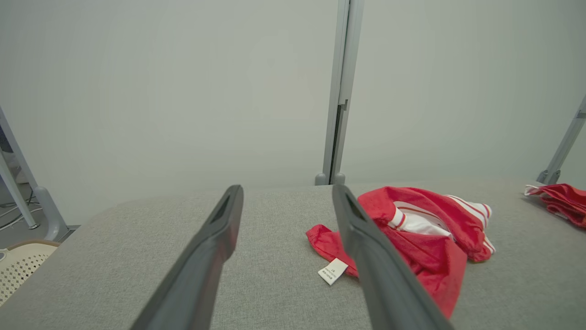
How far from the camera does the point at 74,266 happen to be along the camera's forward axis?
0.295 meters

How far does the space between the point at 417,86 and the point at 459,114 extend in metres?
0.217

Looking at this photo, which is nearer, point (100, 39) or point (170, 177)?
point (100, 39)

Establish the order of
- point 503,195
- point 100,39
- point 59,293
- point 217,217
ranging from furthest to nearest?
1. point 100,39
2. point 503,195
3. point 59,293
4. point 217,217

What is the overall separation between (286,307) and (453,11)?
0.885 meters

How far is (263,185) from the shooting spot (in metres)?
0.825

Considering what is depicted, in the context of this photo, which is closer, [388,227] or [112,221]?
[388,227]

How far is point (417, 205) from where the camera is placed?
28.9 cm

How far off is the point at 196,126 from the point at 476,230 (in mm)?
713

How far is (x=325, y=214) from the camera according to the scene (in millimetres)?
394

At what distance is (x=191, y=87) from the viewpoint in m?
0.645

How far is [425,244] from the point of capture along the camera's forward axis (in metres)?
0.256

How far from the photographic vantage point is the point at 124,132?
0.673m

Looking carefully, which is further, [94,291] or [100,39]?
[100,39]

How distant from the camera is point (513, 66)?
73.5cm

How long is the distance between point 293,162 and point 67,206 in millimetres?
806

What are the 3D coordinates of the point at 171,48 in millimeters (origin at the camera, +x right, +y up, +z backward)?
(-329, 343, -595)

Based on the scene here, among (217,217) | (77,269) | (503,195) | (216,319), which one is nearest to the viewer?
(217,217)

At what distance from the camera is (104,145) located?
680 mm

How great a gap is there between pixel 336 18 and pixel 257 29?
22.2cm

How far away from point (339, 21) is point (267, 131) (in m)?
0.379

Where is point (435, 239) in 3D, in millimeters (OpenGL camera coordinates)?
(162, -73, -254)

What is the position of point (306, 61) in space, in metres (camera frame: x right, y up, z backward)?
(0.038, 0.335, -0.659)
